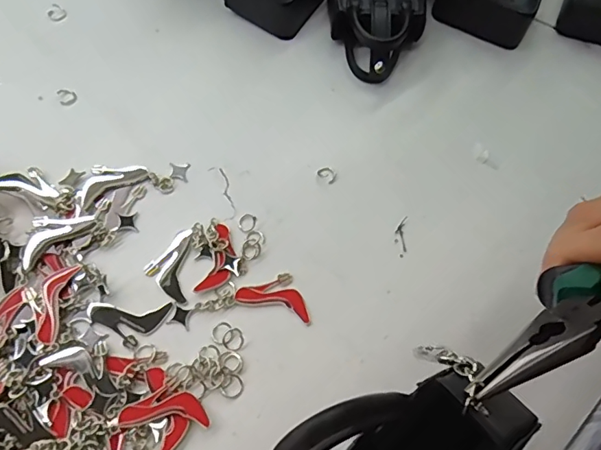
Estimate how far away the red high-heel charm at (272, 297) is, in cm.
29.3
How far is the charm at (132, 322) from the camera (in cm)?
28.2
